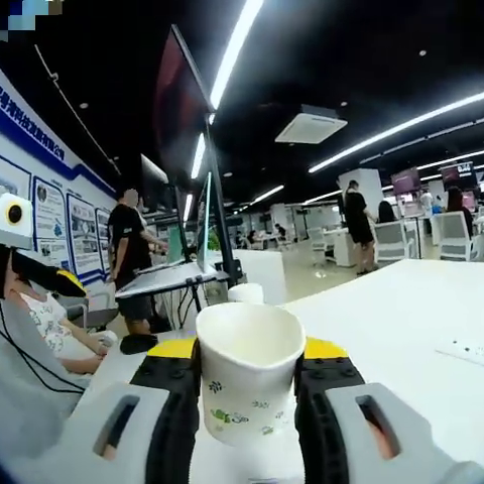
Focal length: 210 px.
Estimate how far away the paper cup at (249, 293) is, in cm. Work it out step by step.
Physical size ≈ 3.2 cm
Edges: (228, 293), (263, 293)
Size in pixels = 263 − 228 = 35 px
Distance from the camera = focal length × physical size ÷ size in pixels = 210 × 3.2 ÷ 35 = 19.2 cm
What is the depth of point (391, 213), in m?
2.252
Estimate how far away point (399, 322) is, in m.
0.333
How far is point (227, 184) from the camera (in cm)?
514.7
